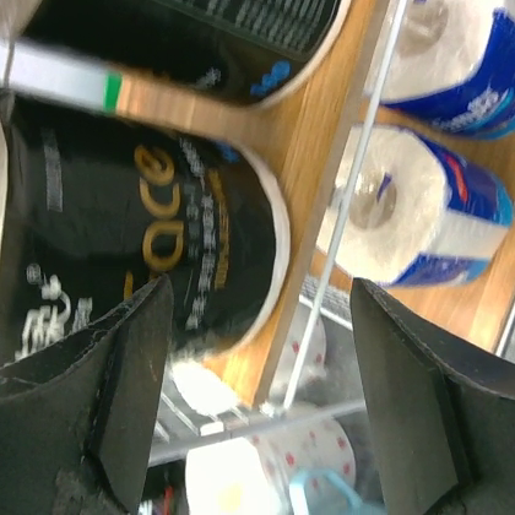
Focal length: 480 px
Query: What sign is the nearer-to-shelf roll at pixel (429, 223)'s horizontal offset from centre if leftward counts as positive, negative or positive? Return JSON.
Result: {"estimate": "negative"}
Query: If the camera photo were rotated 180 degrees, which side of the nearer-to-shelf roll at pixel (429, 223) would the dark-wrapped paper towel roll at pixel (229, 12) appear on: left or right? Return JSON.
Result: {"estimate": "right"}
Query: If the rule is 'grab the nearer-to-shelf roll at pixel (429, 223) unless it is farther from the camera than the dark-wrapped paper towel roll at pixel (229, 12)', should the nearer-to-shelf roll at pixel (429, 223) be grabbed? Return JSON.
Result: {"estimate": "no"}
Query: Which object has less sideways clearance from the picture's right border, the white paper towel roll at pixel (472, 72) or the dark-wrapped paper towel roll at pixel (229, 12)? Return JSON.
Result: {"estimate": "the white paper towel roll"}
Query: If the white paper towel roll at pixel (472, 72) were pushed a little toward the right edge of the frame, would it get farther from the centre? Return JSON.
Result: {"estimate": "yes"}
